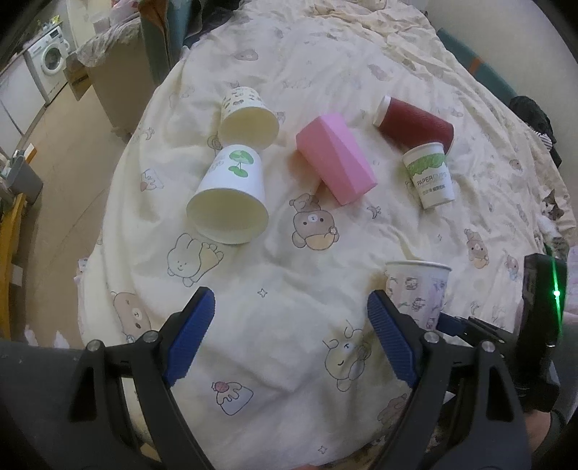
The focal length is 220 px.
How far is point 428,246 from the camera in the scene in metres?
0.255

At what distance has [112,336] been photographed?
0.123 meters

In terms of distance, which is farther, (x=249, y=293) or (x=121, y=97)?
(x=121, y=97)

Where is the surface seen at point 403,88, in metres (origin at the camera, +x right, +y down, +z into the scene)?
(0.271, -0.343, 0.400)

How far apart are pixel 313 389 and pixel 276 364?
0.146 ft

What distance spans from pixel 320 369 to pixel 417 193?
26.8 centimetres

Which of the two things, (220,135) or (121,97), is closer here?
(220,135)

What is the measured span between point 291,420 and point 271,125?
29.3cm

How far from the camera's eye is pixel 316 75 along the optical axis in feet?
1.167

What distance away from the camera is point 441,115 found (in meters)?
0.371

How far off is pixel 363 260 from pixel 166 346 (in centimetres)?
20.6

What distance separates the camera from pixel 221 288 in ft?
0.605

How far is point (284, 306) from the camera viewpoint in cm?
18.5

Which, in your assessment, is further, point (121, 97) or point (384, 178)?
point (121, 97)

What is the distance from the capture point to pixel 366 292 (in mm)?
206

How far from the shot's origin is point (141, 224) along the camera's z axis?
16.8cm

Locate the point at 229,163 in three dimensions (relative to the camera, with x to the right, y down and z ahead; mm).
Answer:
(-53, -59, 182)
